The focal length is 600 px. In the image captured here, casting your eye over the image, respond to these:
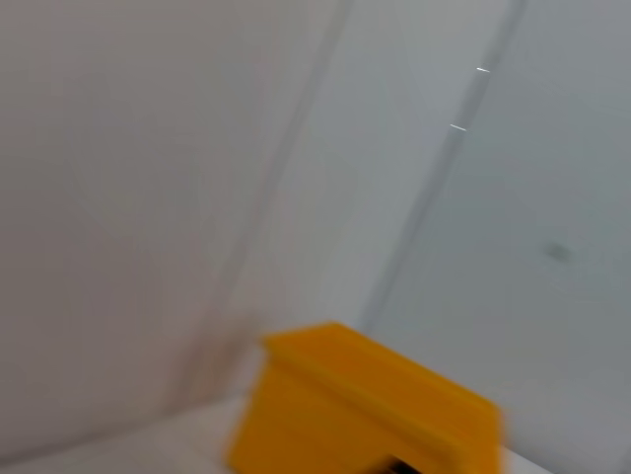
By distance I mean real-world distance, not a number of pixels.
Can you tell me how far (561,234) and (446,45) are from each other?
1.003ft

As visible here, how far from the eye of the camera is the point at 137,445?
500 millimetres

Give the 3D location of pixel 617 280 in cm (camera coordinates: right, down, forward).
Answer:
(39.7, 5.4, 78.2)

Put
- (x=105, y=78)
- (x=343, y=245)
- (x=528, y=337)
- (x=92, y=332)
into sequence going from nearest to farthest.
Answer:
(x=105, y=78) → (x=92, y=332) → (x=343, y=245) → (x=528, y=337)

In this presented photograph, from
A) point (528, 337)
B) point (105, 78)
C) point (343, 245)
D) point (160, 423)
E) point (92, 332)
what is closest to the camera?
point (105, 78)

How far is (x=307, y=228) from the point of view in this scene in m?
0.616

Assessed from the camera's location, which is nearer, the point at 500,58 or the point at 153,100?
the point at 153,100

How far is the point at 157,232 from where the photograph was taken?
42.9 centimetres

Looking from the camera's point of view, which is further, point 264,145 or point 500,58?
point 500,58

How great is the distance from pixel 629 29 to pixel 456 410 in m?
0.551

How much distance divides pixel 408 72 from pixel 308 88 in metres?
0.184

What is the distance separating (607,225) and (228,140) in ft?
1.853

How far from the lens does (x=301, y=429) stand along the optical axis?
1.569ft

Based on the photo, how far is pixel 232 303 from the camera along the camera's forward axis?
1.843ft

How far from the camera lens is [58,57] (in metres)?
0.309

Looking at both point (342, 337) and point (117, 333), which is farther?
point (342, 337)

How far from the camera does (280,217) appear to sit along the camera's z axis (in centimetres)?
55.9

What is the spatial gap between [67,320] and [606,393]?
2.250 ft

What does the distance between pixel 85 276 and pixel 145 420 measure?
0.638 ft

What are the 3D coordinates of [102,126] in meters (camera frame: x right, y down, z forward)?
(-0.120, -0.065, 0.349)

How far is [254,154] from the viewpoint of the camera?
0.479m

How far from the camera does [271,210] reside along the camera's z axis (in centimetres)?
54.0

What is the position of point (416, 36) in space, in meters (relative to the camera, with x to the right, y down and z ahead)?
(0.109, -0.206, 0.614)
